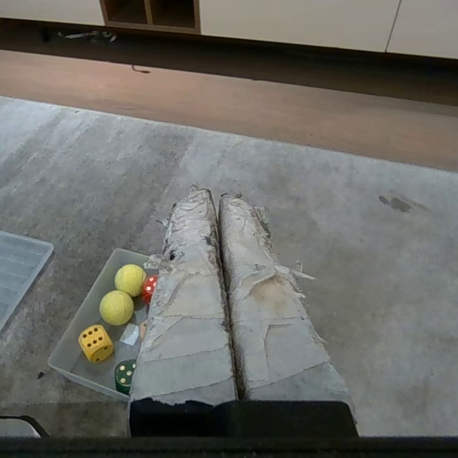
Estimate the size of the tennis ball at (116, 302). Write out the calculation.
Physical span: about 6.6 cm
Opposite edges: (116, 290), (116, 325)
Span in the image = 325 - 290 = 35 px
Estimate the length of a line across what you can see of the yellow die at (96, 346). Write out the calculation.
Physical span: about 6.5 cm
Opposite edges: (87, 327), (103, 359)
Span in the image = sqrt((103 - 87)^2 + (359 - 327)^2) = 36 px
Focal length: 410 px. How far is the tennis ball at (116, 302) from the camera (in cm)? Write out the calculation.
Depth = focal length * physical span / span in the image = 410 * 6.6 / 35 = 77.3 cm
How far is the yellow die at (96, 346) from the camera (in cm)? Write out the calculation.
Depth = focal length * physical span / span in the image = 410 * 6.5 / 36 = 74.0 cm
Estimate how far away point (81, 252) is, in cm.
95.4
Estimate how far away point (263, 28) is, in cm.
129.8
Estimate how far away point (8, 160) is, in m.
1.208
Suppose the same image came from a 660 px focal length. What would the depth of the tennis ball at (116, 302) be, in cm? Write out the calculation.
Depth = focal length * physical span / span in the image = 660 * 6.6 / 35 = 124.5 cm
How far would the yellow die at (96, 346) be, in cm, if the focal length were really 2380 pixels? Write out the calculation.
Depth = focal length * physical span / span in the image = 2380 * 6.5 / 36 = 429.7 cm
